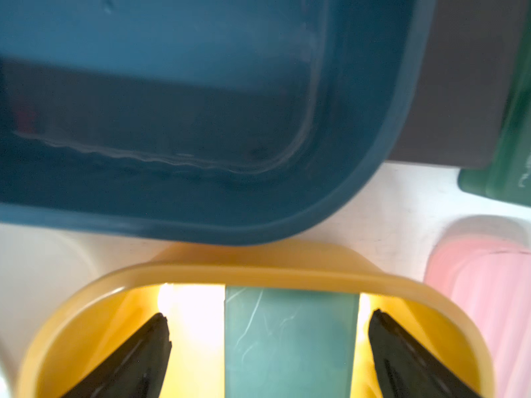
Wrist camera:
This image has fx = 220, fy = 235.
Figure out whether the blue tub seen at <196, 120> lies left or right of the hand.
left
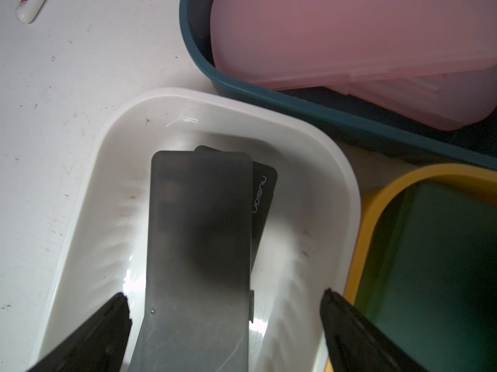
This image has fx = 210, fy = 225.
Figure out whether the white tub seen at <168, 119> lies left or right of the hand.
left
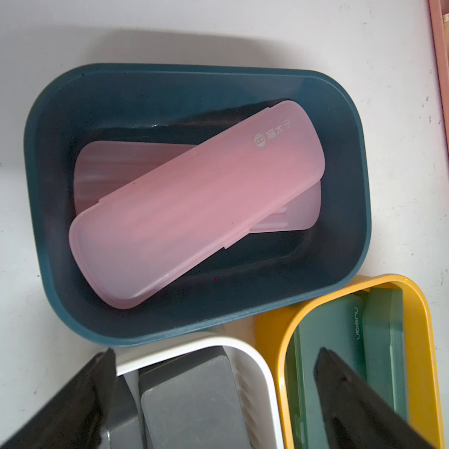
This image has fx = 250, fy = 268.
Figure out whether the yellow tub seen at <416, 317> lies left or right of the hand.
right
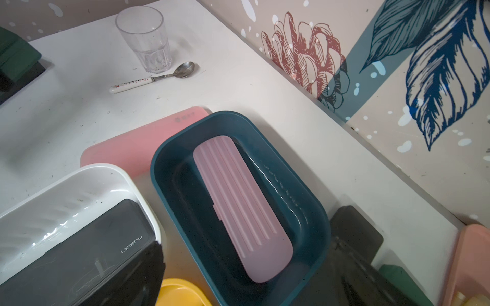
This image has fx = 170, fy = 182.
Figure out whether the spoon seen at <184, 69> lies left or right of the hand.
left
